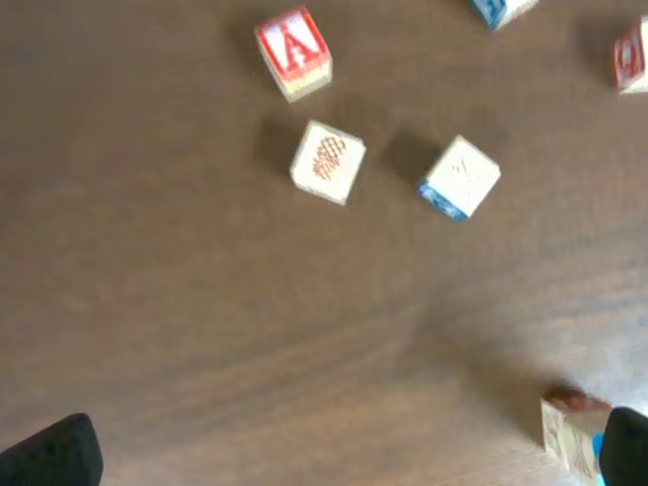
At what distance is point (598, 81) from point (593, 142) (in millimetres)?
39

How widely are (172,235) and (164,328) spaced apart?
0.176 feet

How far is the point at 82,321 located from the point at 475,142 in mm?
252

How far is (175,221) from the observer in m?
0.303

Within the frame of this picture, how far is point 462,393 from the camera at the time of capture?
0.959 feet

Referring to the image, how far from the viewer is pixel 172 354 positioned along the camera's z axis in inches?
11.65

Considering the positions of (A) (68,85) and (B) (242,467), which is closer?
(B) (242,467)

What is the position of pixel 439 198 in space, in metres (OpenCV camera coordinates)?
(0.064, -0.025, 0.281)

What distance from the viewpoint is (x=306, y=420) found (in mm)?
292

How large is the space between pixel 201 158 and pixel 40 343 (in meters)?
0.139

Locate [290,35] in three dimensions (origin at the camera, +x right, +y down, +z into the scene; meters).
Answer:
(-0.017, -0.111, 0.280)

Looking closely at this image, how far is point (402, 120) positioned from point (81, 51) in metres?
0.194

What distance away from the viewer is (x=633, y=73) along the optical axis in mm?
292

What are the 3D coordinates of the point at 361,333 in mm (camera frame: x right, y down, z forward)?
(22, 53, 296)

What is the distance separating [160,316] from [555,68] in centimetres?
28.1

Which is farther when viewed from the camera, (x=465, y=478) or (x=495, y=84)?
(x=495, y=84)

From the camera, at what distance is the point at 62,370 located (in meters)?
0.296

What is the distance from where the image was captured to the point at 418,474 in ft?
0.946

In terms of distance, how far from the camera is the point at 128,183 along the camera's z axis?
0.305 meters

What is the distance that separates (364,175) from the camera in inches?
12.00

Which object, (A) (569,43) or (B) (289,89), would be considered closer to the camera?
(B) (289,89)
